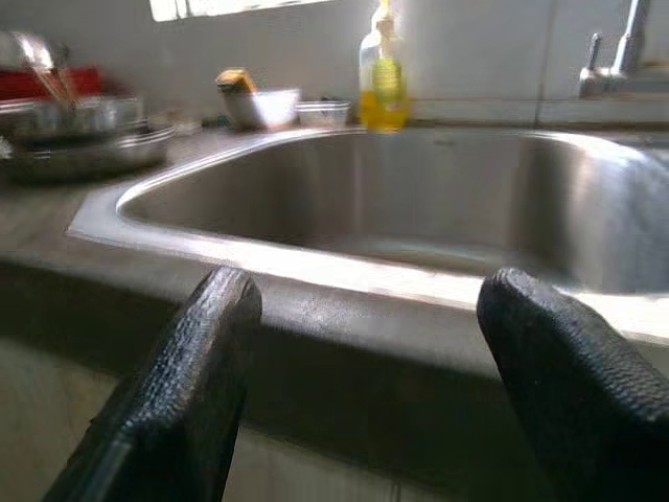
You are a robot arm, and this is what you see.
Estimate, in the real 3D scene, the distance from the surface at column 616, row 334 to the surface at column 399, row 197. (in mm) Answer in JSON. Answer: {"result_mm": 574}
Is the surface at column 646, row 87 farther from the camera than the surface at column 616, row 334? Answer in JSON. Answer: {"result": true}
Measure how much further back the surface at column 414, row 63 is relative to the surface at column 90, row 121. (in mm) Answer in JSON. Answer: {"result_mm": 219}
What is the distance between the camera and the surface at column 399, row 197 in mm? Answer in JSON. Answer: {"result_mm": 635}
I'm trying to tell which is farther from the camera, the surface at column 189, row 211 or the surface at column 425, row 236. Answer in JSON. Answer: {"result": "surface at column 425, row 236"}
